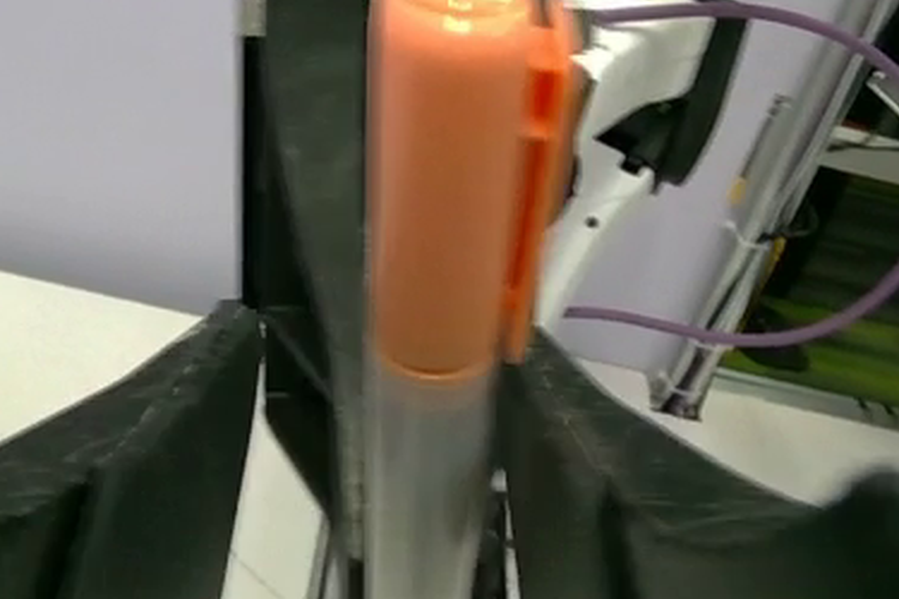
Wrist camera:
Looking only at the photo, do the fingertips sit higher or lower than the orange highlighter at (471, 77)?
lower
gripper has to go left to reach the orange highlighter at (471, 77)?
no
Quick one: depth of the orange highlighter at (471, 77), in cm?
roughly 7.9 centimetres
